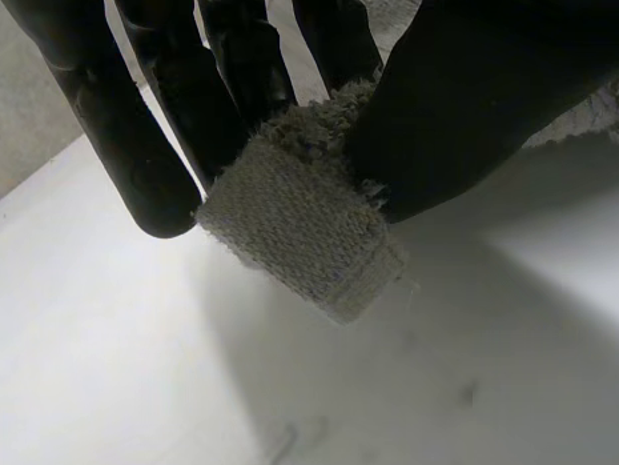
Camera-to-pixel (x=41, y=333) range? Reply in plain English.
Pixel (x=41, y=333) lies at roughly 0.287 metres from the camera.
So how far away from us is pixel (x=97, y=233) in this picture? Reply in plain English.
Relative to the camera, pixel (x=97, y=233) sits at a depth of 0.349 metres.
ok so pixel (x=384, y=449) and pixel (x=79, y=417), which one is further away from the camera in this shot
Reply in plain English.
Measured from the camera, the farther of pixel (x=384, y=449) and pixel (x=79, y=417) is pixel (x=79, y=417).
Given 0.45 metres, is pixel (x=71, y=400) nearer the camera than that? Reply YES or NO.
YES.
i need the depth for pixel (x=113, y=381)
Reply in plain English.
Judging by eye, pixel (x=113, y=381) is 0.211 metres from the camera.
